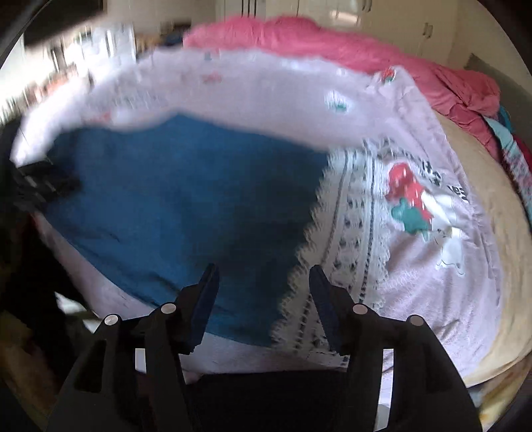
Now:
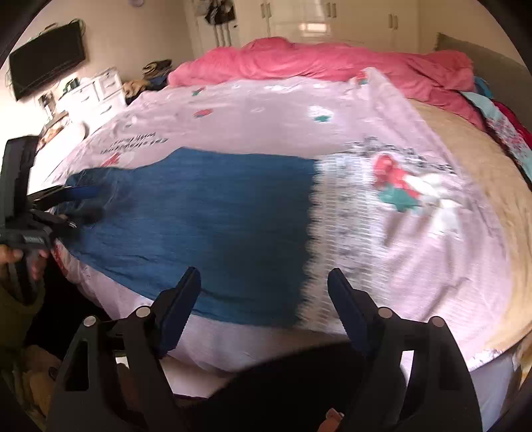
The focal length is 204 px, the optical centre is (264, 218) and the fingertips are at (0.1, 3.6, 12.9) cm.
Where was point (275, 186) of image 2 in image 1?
[275, 174]
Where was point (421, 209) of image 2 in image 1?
[430, 234]
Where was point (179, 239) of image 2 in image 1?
[156, 221]
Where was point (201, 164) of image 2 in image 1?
[198, 136]
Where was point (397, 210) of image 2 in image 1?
[406, 231]
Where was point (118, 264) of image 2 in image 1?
[89, 239]
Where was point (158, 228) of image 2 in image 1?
[138, 204]
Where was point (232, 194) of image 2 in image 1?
[226, 175]
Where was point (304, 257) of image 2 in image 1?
[292, 263]
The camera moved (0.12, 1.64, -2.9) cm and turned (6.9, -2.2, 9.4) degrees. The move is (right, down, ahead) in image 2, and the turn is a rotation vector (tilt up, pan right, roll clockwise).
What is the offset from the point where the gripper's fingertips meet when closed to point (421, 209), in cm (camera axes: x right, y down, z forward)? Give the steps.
In image 1: (430, 234)
Lens distortion: too large to triangulate
Depth by eye ≈ 17.9 cm
Right of the camera ≈ 17.7 cm
Down from the camera ≈ -1.1 cm
Offset = (right, down, depth) − fingertips = (17.7, -1.1, 17.9) − (0.1, 3.6, 12.9) = (17.6, -4.7, 5.0) cm
Would closing now pinch that exact spot? no
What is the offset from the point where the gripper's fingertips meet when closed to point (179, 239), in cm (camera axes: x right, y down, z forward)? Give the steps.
In image 1: (156, 221)
Lens distortion: large, but it has little effect on this depth
Corrected for the turn = (156, 221) rotated by (-6.9, 2.2, -9.4) degrees = (168, 262)
Parallax in y = 262 − 239 = 23 px
Pixels from centre = 262 − 218 = 44 px
Depth = (focal length × move down − pixels from centre × move ahead) / parallax = (204 × 1.64 − 44 × (-2.9)) / 23 = (334.56 − (-127.6)) / 23 = 462.16 / 23 = 20.1 cm
Right of the camera ≈ -8.9 cm
Down from the camera ≈ 2.2 cm
Offset = (right, down, depth) − fingertips = (-8.9, 2.2, 20.1) − (0.1, 3.6, 12.9) = (-9.0, -1.4, 7.2) cm
Would closing now pinch that exact spot? no
